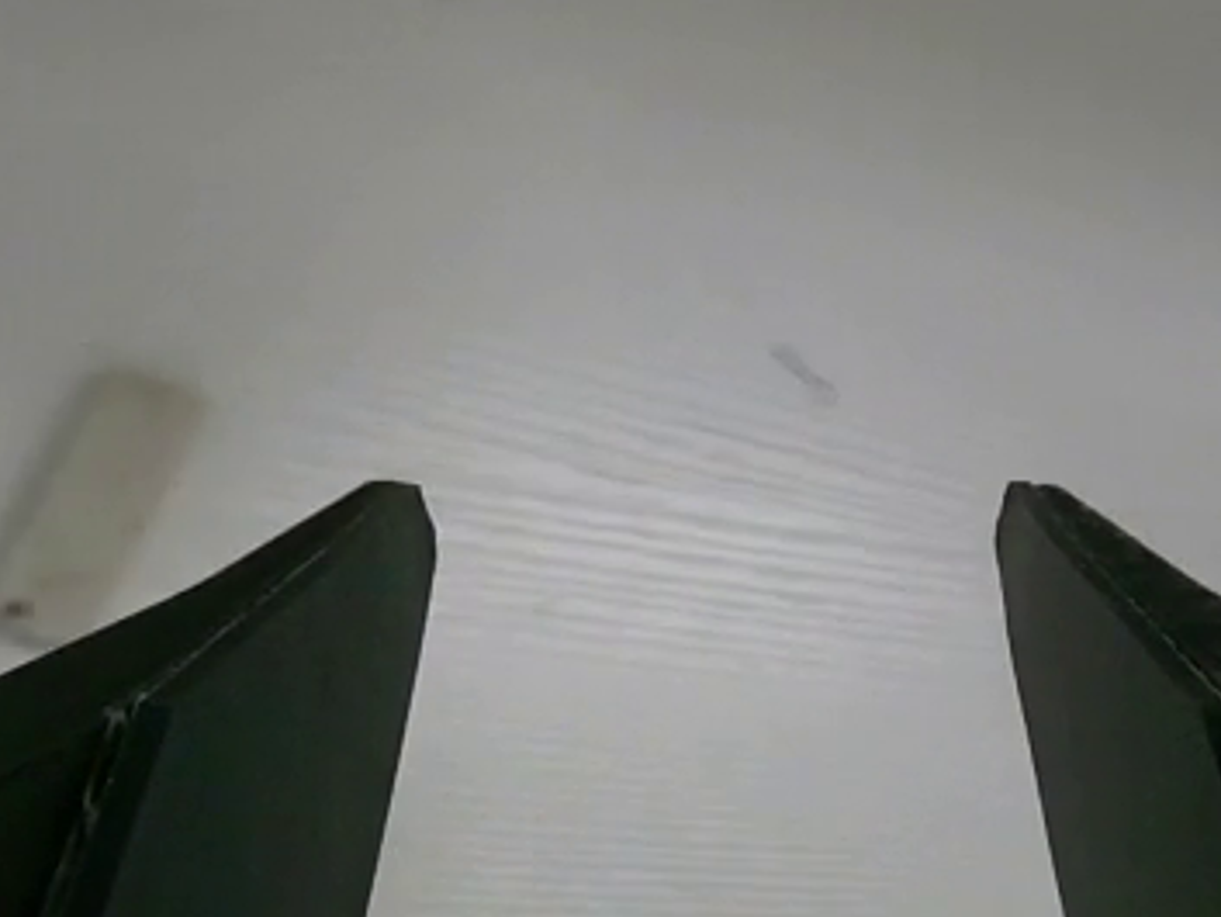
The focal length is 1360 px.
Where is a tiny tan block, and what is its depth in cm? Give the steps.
Position in the image: (81, 500)
Opposite edges: (12, 637), (153, 375)
Span in the image = √((153 − 12)² + (637 − 375)²) = 298 px
Actual span ≈ 5.7 cm
Distance = focal length × actual span ÷ span in the image = 1360 × 5.7 ÷ 298 = 26.0 cm
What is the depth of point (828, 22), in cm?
36.9
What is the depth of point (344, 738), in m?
0.12
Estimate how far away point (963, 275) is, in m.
0.37
